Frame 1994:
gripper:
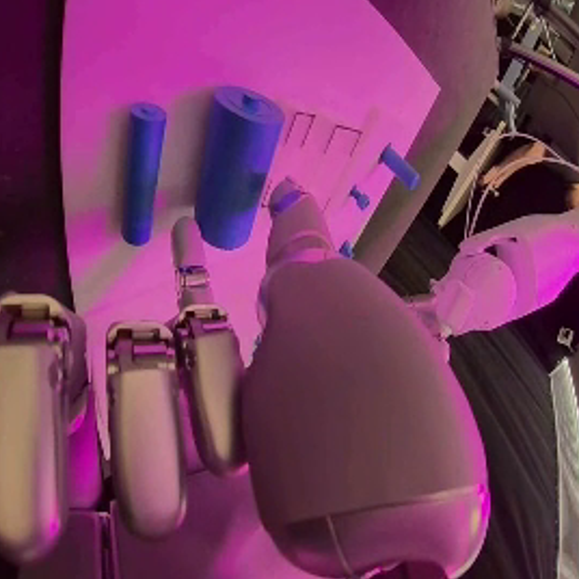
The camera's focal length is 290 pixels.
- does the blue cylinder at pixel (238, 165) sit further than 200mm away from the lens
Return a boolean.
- false
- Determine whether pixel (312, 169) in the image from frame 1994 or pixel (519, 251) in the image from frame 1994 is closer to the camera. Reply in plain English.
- Pixel (312, 169) in the image from frame 1994 is nearer the lens.
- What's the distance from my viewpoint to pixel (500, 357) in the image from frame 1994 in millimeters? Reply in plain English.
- Roughly 1786mm.
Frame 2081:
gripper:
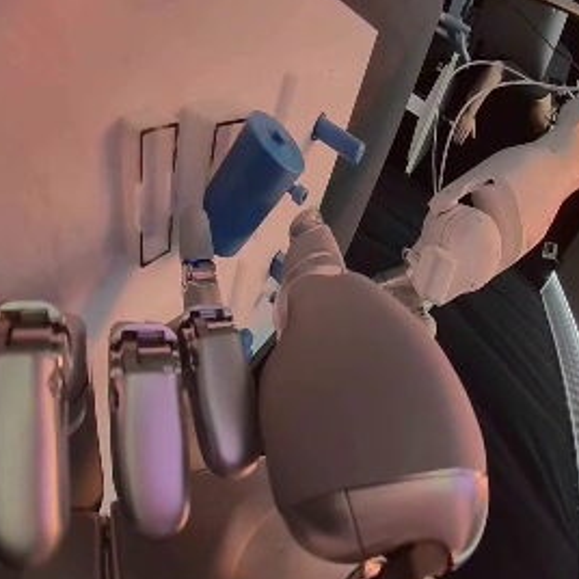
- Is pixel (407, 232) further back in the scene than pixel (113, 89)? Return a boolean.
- true
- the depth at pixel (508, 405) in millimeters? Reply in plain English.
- The depth is 1205mm.
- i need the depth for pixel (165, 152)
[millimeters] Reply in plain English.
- It's 105mm away.
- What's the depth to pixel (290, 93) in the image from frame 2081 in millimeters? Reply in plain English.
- Pixel (290, 93) in the image from frame 2081 sits about 180mm away.
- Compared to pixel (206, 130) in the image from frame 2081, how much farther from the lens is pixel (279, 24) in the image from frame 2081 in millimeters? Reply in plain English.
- 23mm behind.
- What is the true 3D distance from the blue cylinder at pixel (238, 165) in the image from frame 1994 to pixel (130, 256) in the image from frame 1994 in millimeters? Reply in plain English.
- ~72mm
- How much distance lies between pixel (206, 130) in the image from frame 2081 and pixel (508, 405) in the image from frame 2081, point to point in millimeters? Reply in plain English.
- My estimate is 1663mm.
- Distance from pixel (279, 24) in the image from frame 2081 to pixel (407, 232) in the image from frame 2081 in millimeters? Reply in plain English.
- roughly 1695mm
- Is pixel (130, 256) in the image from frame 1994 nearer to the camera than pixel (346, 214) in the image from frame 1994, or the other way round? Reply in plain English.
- Pixel (130, 256) in the image from frame 1994 is in front.
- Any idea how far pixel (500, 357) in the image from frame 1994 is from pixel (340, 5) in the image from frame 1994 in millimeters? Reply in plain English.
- Around 2281mm.
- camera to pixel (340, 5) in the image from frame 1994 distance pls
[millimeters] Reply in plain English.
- Depth: 135mm.
